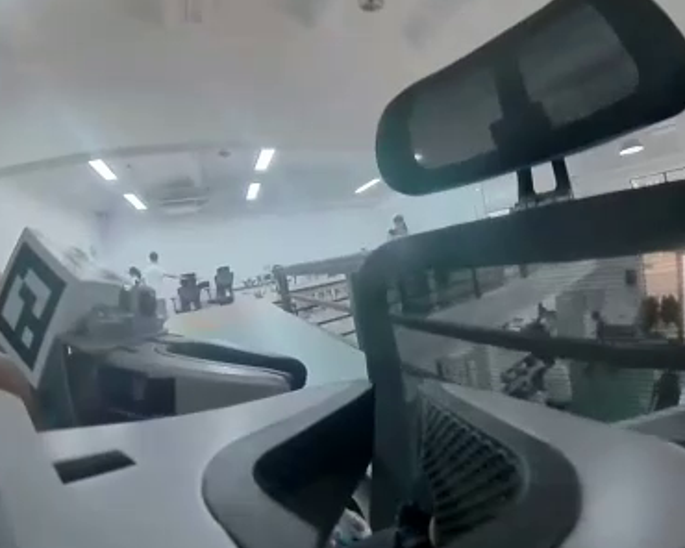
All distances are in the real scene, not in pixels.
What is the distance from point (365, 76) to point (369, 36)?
0.607 m

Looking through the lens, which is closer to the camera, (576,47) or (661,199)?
(661,199)

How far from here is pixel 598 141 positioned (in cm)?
17.4

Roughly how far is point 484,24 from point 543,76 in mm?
4227

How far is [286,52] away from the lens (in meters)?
2.595

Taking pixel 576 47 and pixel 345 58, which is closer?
pixel 576 47

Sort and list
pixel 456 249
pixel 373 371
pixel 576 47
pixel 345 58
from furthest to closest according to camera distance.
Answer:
pixel 345 58 → pixel 373 371 → pixel 456 249 → pixel 576 47

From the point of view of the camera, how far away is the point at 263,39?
246.5 centimetres

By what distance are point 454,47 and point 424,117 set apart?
4.375 meters

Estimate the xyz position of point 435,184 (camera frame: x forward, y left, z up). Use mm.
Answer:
(346, -122, 120)

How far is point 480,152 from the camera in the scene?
29.1cm

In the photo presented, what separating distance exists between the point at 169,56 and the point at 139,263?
17.794ft

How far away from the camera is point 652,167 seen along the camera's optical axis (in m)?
3.206

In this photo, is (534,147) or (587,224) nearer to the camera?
(587,224)

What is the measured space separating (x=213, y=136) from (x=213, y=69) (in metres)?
0.715

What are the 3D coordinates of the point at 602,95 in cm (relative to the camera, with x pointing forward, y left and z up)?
(15.2, -22.6, 15.9)

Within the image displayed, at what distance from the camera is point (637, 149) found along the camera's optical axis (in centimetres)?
329.4

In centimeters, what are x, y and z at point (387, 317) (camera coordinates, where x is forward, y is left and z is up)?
(42.4, -6.8, -6.7)

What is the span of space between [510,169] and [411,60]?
164.66 inches

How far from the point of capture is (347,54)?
2.862m

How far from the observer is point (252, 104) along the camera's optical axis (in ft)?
8.470

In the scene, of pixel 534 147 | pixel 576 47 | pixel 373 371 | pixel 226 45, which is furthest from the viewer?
pixel 226 45

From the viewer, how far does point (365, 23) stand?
2.654 meters
